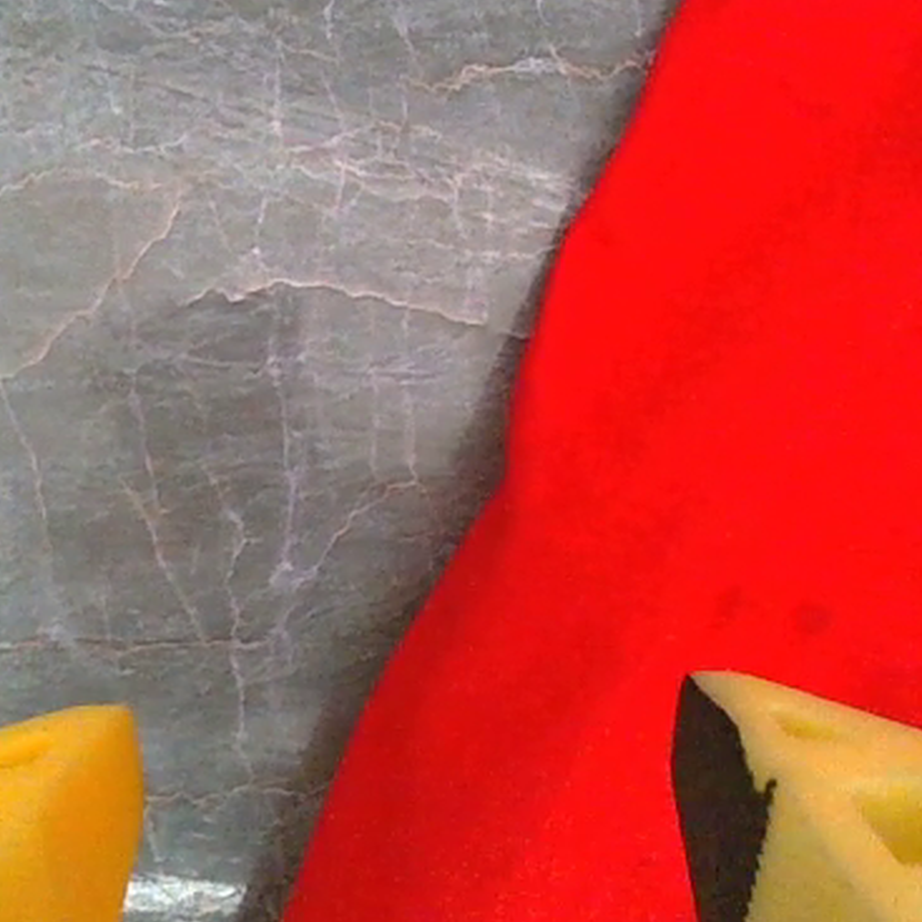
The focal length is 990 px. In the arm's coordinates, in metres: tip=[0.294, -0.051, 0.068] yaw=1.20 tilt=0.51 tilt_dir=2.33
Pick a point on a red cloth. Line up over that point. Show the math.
Red cloth: at (860, 415)
Going straight down, the gripper lands at: (320, 595)
Gap right in the picture ≈ 0.085 m
Gap up in the picture ≈ 0.025 m
Picture right, in the arm's axes = (cos(yaw), sin(yaw)) = (cos(1.20), sin(1.20)) = (0.362, 0.932)
Picture up, in the arm's axes = (-sin(yaw), cos(yaw)) = (-0.932, 0.362)
Move = gap right * picture right + gap up * picture up = 0.085 * (0.362, 0.932) + 0.025 * (-0.932, 0.362) = (0.007, 0.088) m
Target = tip + move = (0.294, -0.051) + (0.007, 0.088) = (0.301, 0.037) m
Length of the move = sqrt(0.007^2 + 0.088^2) = 0.088 m
Lined up before moving (within 0.02 m)? 0.088 >= 0.02, so no
